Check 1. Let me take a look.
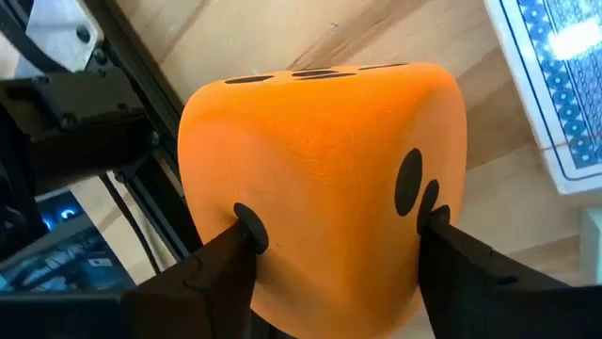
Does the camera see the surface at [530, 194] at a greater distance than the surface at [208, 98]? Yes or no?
yes
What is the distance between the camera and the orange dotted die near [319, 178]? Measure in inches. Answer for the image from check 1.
2.7 inches
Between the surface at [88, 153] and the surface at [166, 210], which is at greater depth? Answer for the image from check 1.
the surface at [166, 210]
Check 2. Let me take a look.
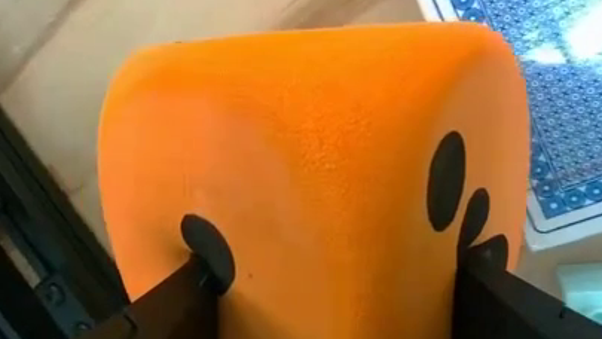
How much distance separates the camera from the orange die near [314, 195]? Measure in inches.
2.9 inches
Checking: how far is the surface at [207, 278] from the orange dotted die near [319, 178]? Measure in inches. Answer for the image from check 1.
1.2 inches
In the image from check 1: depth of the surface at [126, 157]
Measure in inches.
6.6 inches
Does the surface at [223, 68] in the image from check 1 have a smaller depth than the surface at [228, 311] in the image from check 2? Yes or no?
no
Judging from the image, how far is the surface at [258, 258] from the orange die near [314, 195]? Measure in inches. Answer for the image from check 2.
0.7 inches
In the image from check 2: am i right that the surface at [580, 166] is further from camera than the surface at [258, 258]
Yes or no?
yes
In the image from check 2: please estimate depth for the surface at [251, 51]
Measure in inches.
3.4 inches
